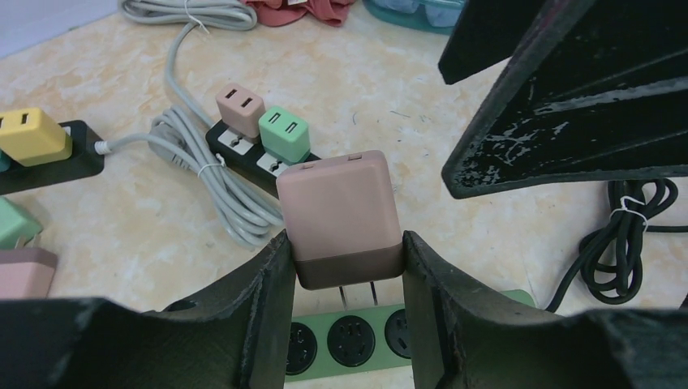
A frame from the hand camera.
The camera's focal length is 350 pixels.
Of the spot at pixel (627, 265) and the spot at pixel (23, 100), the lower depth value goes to the spot at pixel (627, 265).
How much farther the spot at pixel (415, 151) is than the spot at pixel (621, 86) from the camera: 12.3 inches.
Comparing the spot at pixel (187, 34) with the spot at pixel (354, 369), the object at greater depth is the spot at pixel (187, 34).
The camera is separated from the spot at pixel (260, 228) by 12.1 inches.
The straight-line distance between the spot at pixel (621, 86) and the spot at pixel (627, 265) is 12.3 inches.
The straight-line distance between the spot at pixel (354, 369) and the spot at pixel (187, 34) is 17.7 inches.
